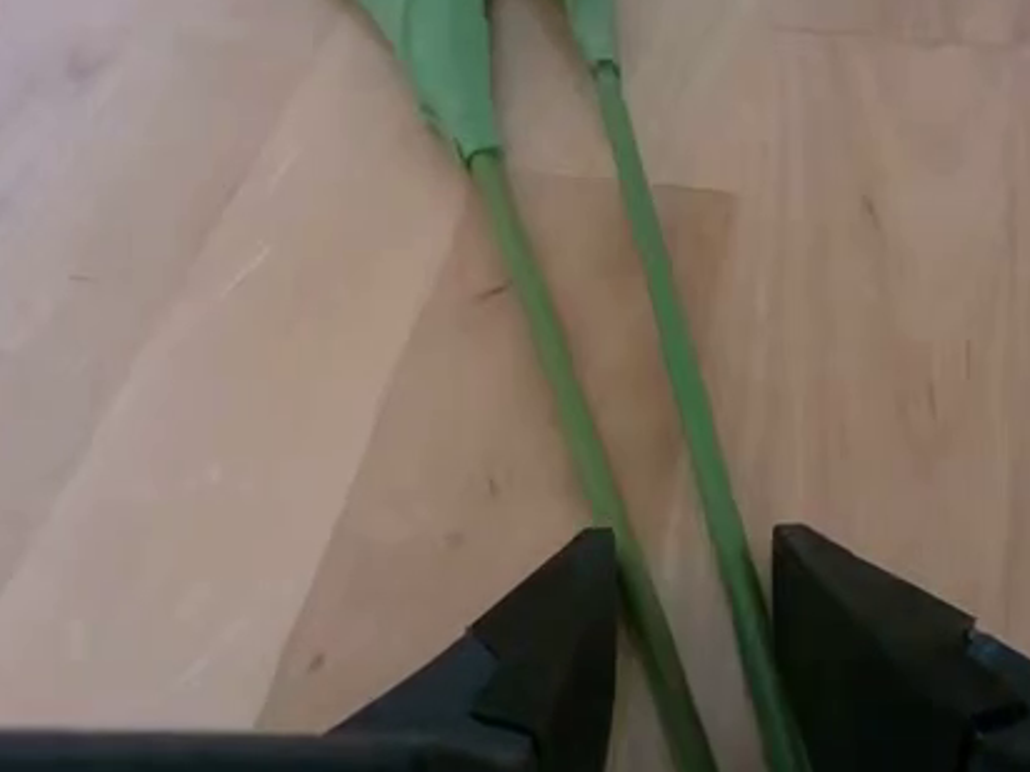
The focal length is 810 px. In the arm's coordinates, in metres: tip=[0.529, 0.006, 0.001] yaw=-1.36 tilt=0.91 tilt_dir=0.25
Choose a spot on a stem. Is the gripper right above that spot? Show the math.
Stem: at (648, 620)
Going straight down, the gripper lands at: (693, 582)
Gap right in the picture ≈ -0.006 m
Gap up in the picture ≈ -0.005 m
Picture right, in the arm's axes = (cos(yaw), sin(yaw)) = (cos(-1.36), sin(-1.36)) = (0.209, -0.978)
Picture up, in the arm's axes = (-sin(yaw), cos(yaw)) = (0.978, 0.209)
Move = gap right × picture right + gap up × picture up = -0.006 × (0.209, -0.978) + (-0.005) × (0.978, 0.209) = (-0.006, 0.005) m
Goal = tip + move = (0.529, 0.006) + (-0.006, 0.005) = (0.523, 0.011) m
Length of the move = √((-0.006)² + 0.005²) = 0.008 m
Lined up (within 0.02 m)? 0.008 < 0.02, so yes
